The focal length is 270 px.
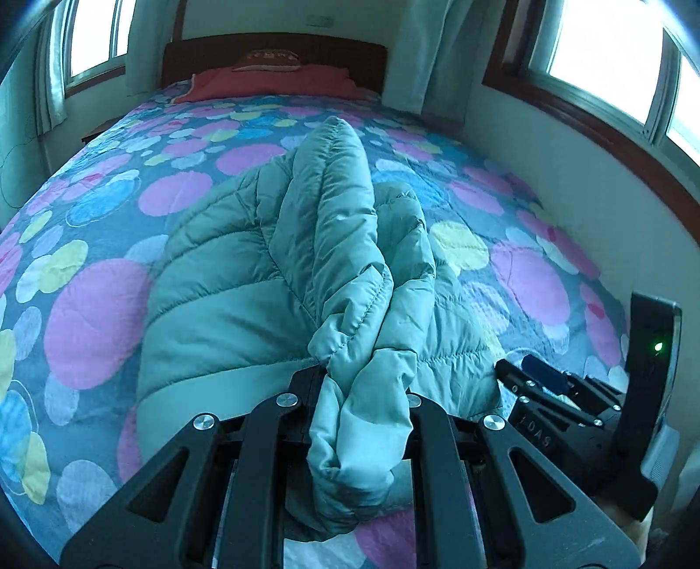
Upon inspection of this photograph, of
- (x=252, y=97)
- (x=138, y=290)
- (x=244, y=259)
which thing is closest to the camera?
(x=244, y=259)

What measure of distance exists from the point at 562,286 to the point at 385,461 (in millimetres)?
489

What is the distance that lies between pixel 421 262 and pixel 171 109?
4.278 feet

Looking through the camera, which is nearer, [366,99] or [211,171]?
[211,171]

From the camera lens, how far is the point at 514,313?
0.31 m

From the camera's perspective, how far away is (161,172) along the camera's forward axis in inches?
15.93

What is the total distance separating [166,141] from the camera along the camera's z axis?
52.6cm

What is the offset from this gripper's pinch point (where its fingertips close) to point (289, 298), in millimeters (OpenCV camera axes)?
(-36, -26, 26)

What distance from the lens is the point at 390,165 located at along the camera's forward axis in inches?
21.80

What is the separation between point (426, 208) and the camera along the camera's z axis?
0.44m

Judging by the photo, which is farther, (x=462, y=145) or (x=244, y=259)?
(x=462, y=145)

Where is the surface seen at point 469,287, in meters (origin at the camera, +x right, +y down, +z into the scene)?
(0.155, 0.005, 0.328)

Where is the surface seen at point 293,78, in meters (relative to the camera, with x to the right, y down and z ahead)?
(-0.290, -1.052, 1.070)

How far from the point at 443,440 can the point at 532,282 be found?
40.2cm

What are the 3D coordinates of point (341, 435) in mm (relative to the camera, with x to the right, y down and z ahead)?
(-2, 44, 69)

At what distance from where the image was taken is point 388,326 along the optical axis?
0.321 feet

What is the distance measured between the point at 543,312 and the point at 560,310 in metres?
0.05

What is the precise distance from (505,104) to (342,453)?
103.8 centimetres

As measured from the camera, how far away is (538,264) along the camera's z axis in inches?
15.68

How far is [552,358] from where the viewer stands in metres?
0.27

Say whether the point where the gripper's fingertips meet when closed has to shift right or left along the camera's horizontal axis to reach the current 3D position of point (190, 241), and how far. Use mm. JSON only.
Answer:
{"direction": "left", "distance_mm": 124}

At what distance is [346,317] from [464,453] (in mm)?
62

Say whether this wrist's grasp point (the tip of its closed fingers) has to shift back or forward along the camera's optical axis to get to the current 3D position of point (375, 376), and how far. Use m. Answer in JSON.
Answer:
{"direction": "back", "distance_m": 0.049}

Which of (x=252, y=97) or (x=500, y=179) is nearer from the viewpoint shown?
(x=500, y=179)

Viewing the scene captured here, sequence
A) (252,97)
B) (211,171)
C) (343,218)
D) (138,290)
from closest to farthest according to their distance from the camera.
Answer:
(343,218) → (138,290) → (211,171) → (252,97)

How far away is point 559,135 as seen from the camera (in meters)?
0.51

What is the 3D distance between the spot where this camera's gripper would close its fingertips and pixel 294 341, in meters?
0.03
